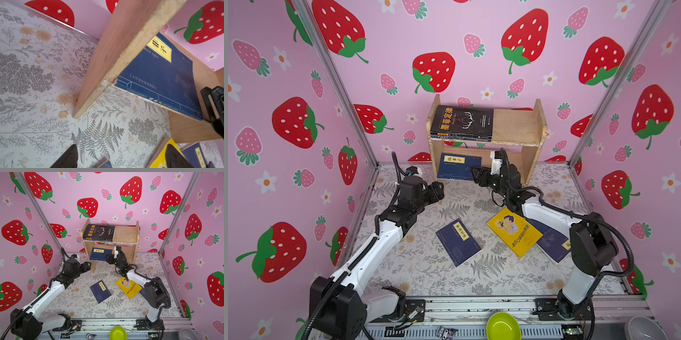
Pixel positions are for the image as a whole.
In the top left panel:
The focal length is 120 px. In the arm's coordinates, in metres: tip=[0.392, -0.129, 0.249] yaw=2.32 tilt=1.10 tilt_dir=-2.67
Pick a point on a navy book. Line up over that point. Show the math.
Navy book: pixel (158, 75)
Spot straight below the gripper: (73, 160)
Error right in the image ~ 0.079 m
Error up in the image ~ 0.107 m
Image right, in the arm's axes = (cos(yaw), sin(yaw)) = (cos(2.32), sin(2.32)) = (-0.681, 0.732)
Image up, in the arm's axes = (-sin(yaw), cos(yaw)) = (-0.732, -0.681)
Move = error right * image right + error up * image up = 0.079 * (-0.681, 0.732) + 0.107 * (-0.732, -0.681) = (-0.132, -0.015) m
Goal = tip + move = (0.392, -0.129) + (-0.132, -0.015) = (0.260, -0.144) m
Length of the move = sqrt((-0.132)**2 + (-0.015)**2) = 0.133 m
Lined up before moving (within 0.02 m)? 0.133 >= 0.02, so no
